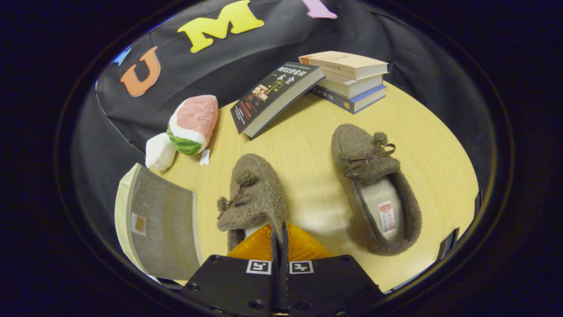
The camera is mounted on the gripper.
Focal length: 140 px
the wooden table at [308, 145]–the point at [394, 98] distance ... 14.5 in
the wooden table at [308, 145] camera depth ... 11.6 in
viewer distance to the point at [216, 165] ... 13.3 in
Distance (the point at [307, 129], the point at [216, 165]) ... 10.0 in
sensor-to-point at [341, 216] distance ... 7.2 in
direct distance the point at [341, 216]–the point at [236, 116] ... 14.9 in
